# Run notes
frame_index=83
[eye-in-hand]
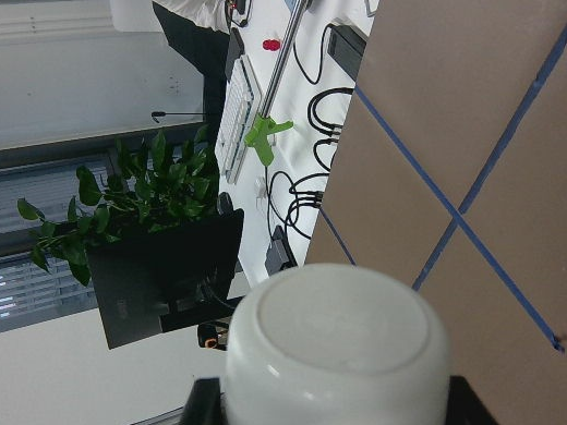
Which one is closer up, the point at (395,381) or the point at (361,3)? the point at (395,381)
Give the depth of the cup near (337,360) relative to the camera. approx. 11.5 centimetres
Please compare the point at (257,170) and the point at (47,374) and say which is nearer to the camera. the point at (257,170)
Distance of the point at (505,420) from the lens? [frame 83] approx. 53.6 centimetres
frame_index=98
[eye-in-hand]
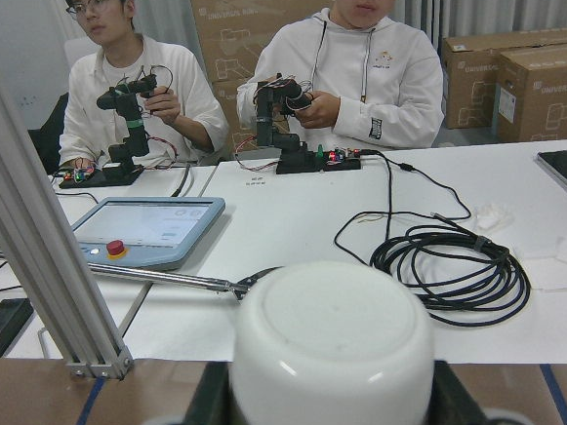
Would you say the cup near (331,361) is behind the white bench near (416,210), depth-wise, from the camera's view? no
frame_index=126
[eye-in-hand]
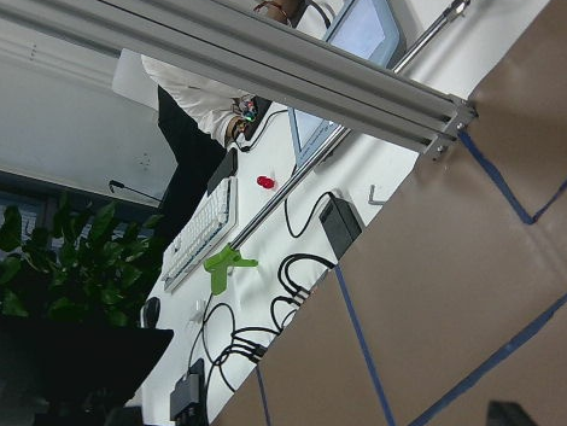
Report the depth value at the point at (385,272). approx. 64.8 centimetres
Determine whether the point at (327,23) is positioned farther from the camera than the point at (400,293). yes
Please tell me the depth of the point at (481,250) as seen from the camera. approx. 53.2 centimetres
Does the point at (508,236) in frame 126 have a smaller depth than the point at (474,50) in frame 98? yes
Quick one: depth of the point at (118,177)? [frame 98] approx. 112.5 centimetres
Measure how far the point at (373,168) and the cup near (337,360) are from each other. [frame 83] approx. 57.8 centimetres
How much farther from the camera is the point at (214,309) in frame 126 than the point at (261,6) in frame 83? 18.0 centimetres
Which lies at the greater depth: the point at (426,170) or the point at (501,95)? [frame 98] the point at (501,95)
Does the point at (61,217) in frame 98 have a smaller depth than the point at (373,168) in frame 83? yes
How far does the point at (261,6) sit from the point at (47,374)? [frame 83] approx. 210.0 centimetres
